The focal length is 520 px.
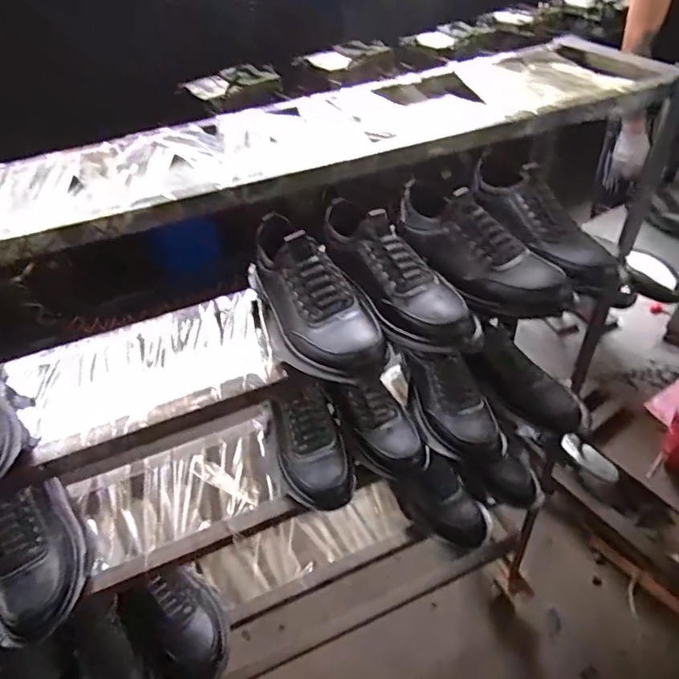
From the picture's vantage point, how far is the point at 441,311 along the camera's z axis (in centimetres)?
59.7

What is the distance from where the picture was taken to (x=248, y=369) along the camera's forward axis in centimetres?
63.8

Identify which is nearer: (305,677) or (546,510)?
(305,677)

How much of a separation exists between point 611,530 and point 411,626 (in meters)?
0.733

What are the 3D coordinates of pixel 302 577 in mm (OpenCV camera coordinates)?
(-70, 458, 1001)

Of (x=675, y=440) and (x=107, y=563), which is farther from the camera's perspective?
(x=675, y=440)

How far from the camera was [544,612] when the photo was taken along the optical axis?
152.4 cm

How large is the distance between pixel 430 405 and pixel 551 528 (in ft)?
3.820

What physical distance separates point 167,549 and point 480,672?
43.75 inches

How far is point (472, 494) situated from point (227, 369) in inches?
26.72

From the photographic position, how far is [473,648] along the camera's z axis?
4.842 feet

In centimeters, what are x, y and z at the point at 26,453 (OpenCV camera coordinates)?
(-33.2, 12.0, 55.0)

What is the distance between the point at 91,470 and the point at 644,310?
130.0cm

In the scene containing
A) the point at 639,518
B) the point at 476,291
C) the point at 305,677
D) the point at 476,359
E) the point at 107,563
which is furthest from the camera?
the point at 639,518

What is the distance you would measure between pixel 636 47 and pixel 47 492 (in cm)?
209.6

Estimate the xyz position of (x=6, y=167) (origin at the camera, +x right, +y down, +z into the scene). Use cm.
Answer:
(-32.2, -16.6, 50.3)

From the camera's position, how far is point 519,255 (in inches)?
25.44

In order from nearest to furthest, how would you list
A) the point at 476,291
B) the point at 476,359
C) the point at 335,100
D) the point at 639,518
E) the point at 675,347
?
the point at 335,100 → the point at 476,291 → the point at 476,359 → the point at 675,347 → the point at 639,518

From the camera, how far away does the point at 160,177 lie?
0.479m

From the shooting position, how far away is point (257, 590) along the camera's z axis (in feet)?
3.284

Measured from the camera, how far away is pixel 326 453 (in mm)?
794

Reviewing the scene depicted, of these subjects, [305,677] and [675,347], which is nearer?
[675,347]

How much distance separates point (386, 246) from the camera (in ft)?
2.078
